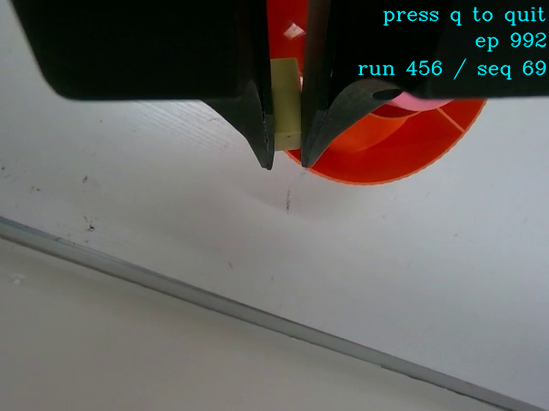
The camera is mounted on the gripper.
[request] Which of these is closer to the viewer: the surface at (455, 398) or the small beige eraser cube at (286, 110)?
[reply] The small beige eraser cube at (286, 110).
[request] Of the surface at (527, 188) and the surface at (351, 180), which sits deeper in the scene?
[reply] The surface at (527, 188).
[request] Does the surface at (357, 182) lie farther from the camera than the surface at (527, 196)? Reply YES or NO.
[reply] NO.
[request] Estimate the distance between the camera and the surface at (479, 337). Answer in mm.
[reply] 409 mm.
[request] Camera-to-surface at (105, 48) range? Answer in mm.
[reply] 31 mm.
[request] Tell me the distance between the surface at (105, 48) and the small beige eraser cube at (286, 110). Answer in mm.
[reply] 95 mm.
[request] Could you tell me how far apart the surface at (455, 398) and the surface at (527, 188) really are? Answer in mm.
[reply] 294 mm.
